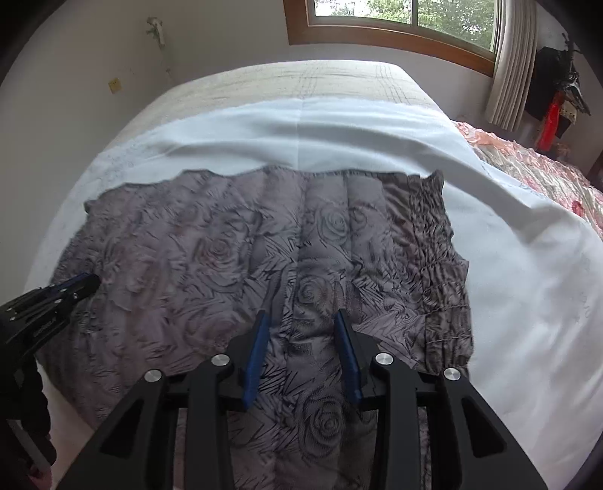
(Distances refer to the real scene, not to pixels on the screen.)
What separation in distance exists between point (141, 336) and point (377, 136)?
34.2 cm

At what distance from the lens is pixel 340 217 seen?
0.17 m

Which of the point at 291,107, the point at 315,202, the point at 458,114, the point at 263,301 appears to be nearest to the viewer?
the point at 263,301

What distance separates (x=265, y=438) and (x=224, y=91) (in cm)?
69.8

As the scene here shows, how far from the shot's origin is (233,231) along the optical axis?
172 millimetres

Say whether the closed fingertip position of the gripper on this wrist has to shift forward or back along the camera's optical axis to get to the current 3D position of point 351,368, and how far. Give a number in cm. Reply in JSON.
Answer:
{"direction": "back", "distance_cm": 5.2}

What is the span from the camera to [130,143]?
16.65 inches

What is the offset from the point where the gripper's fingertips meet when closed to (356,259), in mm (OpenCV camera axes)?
(37, -34, 21)

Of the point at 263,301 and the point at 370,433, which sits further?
the point at 263,301

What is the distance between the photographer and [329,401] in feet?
0.34

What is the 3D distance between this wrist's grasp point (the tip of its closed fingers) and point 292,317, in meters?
0.006

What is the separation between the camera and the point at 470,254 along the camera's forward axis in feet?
0.59

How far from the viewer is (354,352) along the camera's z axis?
0.08 meters

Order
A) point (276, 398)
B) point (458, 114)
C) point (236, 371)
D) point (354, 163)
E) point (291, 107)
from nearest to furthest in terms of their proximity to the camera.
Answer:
point (236, 371), point (276, 398), point (354, 163), point (291, 107), point (458, 114)

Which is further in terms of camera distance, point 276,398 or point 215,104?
point 215,104

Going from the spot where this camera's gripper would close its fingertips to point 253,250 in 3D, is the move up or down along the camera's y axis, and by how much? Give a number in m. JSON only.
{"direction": "up", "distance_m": 0.041}

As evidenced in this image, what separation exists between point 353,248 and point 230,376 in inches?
4.53

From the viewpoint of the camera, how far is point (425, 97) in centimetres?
38.3

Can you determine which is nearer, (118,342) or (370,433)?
(370,433)

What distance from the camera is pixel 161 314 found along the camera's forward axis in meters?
0.14

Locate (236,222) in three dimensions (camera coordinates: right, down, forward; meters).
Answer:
(-0.050, -0.027, 0.177)

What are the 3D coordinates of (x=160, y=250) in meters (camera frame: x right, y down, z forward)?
(-0.118, -0.005, 0.169)

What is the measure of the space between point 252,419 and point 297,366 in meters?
0.04

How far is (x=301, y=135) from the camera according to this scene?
0.966 feet

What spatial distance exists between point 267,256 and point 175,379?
104 mm

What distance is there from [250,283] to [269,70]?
2.419ft

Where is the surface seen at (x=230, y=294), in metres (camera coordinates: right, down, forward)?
(-0.046, 0.025, 0.145)
